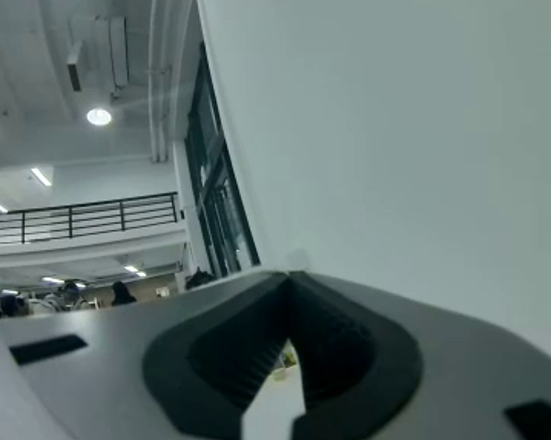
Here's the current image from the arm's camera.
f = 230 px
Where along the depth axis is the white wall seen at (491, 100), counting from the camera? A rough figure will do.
1 foot.
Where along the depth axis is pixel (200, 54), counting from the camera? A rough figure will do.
10 feet.
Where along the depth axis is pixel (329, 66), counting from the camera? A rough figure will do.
2 feet.
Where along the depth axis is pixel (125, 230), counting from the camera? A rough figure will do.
17 feet.
